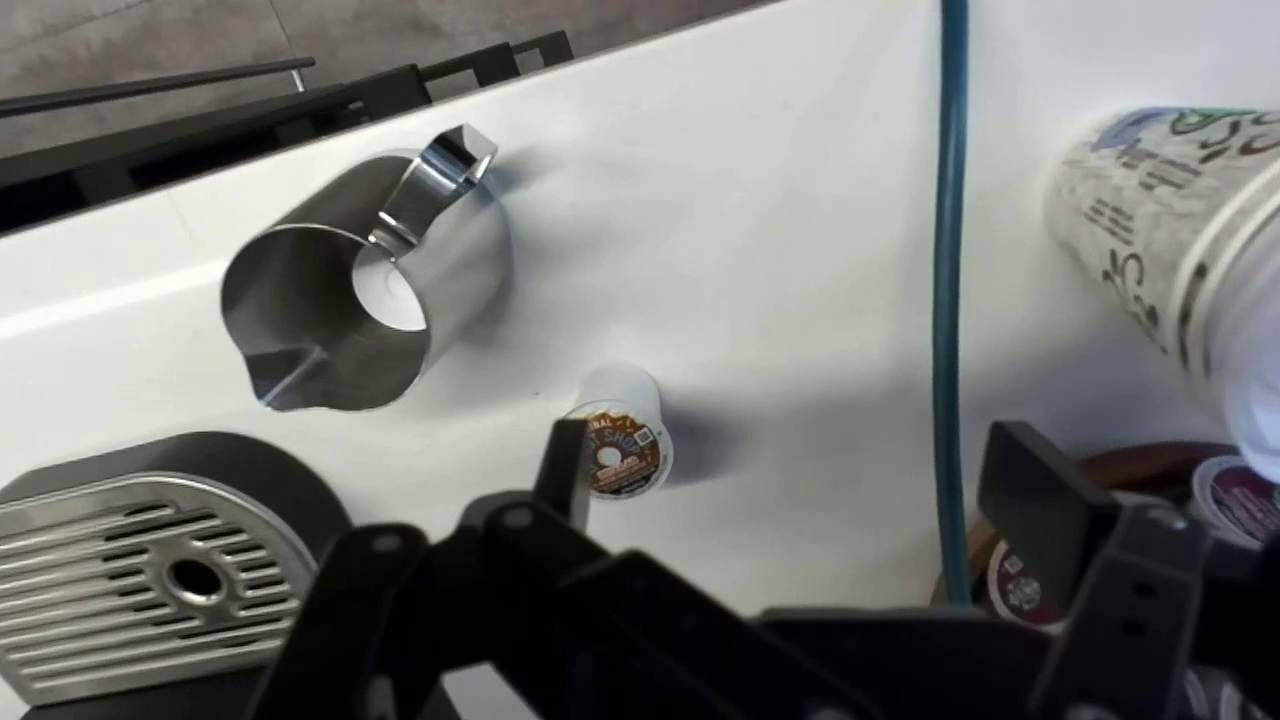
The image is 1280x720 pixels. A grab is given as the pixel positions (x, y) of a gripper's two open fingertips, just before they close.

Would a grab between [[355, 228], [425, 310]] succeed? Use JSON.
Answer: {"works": false, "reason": "too_narrow"}

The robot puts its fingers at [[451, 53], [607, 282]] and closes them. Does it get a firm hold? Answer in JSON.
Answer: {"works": false, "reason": "misses"}

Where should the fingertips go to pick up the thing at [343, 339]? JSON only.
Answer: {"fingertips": [[239, 232], [487, 306]]}

